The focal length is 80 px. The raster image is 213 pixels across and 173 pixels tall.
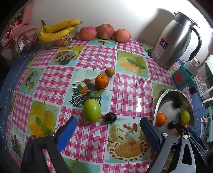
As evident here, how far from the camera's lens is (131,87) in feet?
0.734

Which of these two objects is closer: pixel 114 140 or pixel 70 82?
pixel 114 140

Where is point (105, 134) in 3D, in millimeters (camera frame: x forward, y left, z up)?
(170, 5, -92)

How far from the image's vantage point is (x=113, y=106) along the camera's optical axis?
0.198 meters

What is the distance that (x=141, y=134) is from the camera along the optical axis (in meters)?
0.174

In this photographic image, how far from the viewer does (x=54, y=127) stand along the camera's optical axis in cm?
15.9

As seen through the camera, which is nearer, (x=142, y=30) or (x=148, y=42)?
(x=142, y=30)

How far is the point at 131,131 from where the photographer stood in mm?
176

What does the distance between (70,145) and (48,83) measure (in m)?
0.192

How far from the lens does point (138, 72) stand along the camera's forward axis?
0.247 meters

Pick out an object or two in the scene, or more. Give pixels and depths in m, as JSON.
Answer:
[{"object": "cloth", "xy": [128, 93], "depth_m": 0.214}]

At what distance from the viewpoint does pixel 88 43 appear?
29.4 cm

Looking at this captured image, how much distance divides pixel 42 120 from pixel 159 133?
0.824ft

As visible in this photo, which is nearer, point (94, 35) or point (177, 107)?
point (177, 107)

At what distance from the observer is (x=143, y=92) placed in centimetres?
22.1

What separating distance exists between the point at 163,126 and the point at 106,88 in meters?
0.202

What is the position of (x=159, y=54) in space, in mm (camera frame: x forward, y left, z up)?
(251, -207, 155)

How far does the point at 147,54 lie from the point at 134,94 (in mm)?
223
